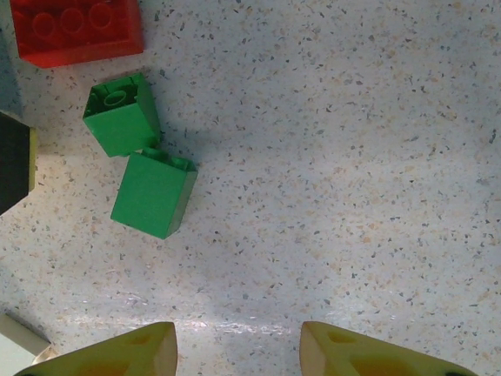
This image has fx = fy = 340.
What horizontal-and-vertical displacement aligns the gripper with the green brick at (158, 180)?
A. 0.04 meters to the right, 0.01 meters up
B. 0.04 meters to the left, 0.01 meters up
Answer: B
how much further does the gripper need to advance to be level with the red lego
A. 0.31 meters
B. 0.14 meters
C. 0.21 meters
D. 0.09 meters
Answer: B
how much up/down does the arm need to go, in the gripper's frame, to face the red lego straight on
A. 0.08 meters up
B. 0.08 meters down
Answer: A
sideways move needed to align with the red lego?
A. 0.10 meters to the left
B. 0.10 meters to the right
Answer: A
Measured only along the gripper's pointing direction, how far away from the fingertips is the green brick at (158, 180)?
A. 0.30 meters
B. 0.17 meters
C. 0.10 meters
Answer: C
